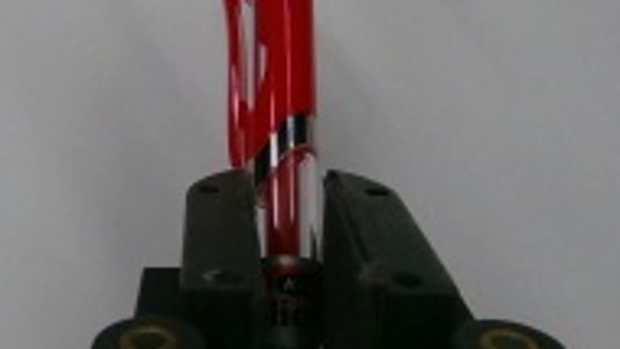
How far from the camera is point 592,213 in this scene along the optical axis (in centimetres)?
17.1

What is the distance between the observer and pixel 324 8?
18.2 cm

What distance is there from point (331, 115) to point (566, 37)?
0.07 metres

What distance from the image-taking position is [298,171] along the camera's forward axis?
0.10 meters

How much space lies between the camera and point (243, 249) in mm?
79

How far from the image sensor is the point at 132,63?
0.546ft

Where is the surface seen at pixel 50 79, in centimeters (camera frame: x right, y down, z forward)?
(-6.1, -2.2, 16.1)

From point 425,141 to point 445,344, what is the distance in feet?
0.34

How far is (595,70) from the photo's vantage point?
0.615ft

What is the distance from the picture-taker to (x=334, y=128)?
0.17 m

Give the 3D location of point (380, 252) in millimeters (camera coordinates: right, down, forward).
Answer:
(7, 8, 79)

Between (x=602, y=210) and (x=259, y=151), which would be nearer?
(x=259, y=151)

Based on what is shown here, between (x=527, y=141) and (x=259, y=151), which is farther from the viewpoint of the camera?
(x=527, y=141)

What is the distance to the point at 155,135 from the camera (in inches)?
6.31

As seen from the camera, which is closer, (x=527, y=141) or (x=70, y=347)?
(x=70, y=347)

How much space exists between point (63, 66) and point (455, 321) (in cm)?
12.2

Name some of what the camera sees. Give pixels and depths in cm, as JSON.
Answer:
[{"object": "red pen", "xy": [272, 14], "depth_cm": 9.8}]
